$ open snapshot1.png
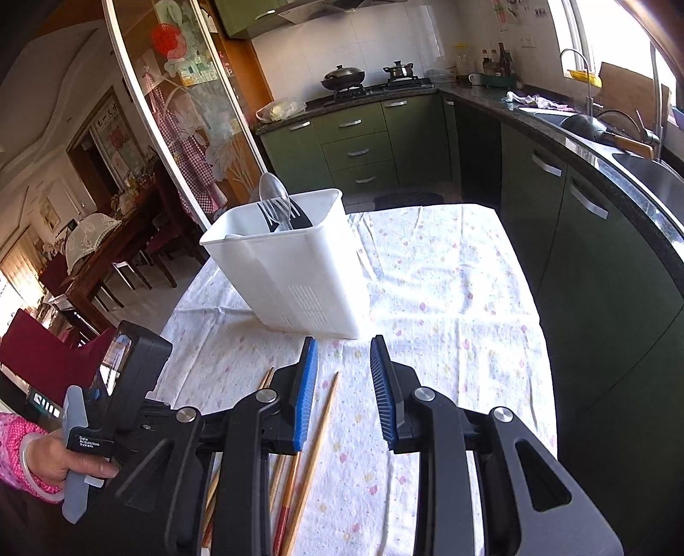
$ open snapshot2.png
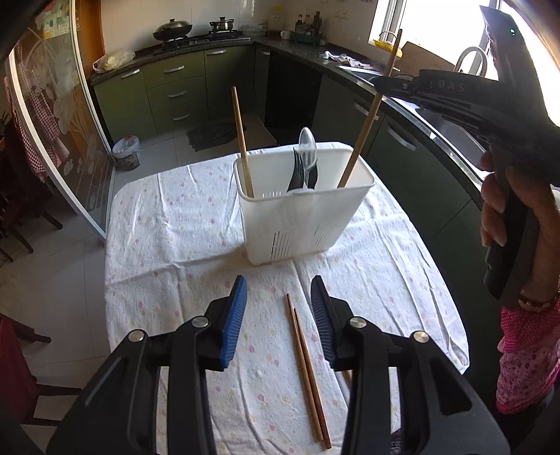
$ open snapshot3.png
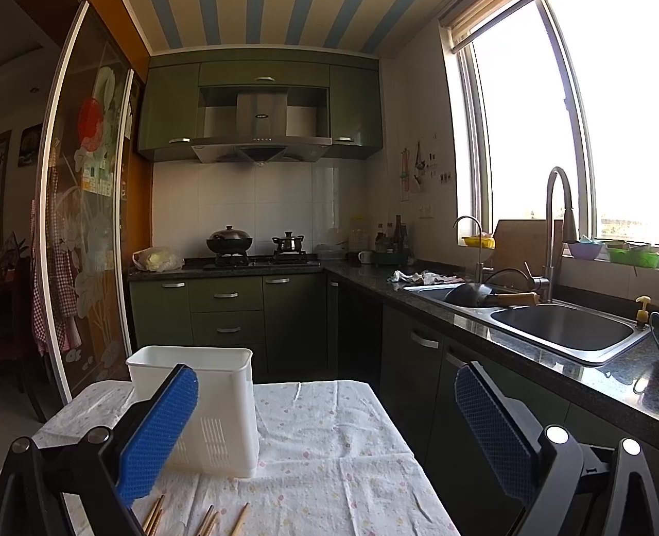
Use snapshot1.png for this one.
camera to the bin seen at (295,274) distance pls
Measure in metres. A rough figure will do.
Approximately 0.2 m.

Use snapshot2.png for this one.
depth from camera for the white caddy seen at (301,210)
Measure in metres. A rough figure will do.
Approximately 0.2 m.

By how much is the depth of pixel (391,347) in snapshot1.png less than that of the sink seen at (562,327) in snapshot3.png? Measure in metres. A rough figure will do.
0.5 m.

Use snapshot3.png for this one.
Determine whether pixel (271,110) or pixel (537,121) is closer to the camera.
Pixel (537,121).

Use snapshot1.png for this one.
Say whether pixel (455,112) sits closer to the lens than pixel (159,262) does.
Yes.

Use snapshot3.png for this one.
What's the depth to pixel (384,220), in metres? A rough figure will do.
Approximately 2.3 m.

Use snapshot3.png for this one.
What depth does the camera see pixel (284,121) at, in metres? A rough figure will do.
Approximately 2.1 m.

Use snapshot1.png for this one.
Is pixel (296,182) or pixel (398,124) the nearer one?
Pixel (398,124).

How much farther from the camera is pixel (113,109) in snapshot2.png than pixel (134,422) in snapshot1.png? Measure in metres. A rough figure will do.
1.0 m.

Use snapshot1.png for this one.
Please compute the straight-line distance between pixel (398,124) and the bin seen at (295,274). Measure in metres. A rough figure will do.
Approximately 1.7 m.

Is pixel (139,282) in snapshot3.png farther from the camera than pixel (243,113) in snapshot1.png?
Yes.

